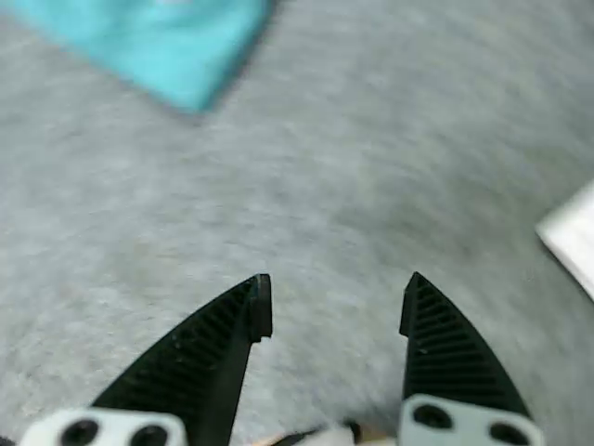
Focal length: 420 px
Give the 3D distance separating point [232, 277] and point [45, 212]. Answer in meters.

roughly 0.094 m

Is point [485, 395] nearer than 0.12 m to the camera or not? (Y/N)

Y

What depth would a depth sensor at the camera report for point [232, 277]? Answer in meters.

roughly 0.199 m

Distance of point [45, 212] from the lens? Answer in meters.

roughly 0.201 m

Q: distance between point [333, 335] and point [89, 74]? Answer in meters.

roughly 0.160 m

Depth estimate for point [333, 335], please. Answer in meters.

roughly 0.200 m

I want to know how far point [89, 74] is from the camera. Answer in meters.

roughly 0.183 m

